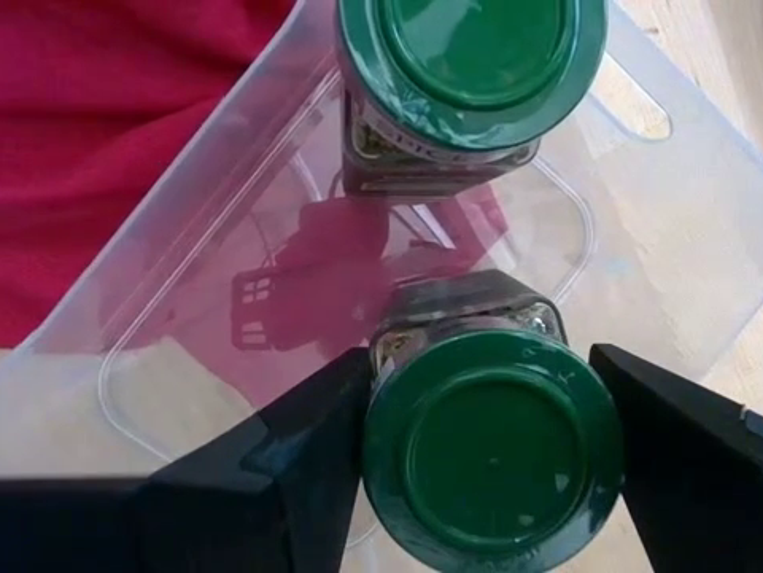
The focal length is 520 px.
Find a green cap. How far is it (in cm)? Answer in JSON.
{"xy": [493, 432], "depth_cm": 8.3}
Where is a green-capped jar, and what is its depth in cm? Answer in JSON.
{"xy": [468, 70], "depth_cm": 8.2}
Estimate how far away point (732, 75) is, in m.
0.213
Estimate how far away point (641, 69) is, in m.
0.205
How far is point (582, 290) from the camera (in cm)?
21.0
